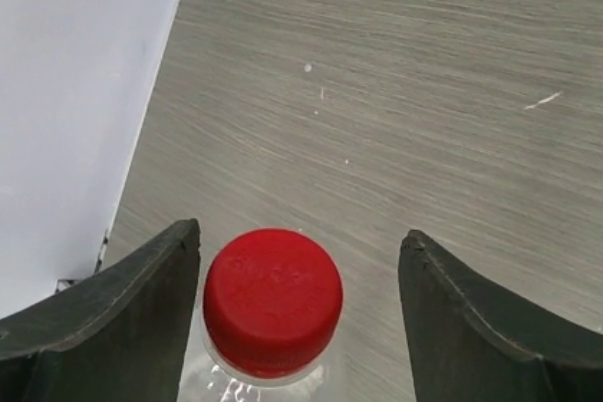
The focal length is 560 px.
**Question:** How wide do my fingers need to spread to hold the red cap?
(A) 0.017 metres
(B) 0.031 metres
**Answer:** (B) 0.031 metres

